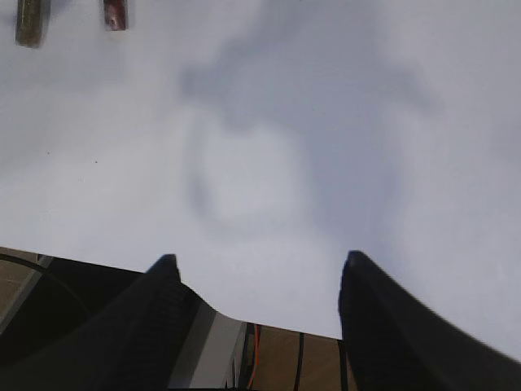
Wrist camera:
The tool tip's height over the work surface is 19 centimetres.
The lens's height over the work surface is 31 centimetres.
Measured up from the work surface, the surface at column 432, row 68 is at 0 centimetres.
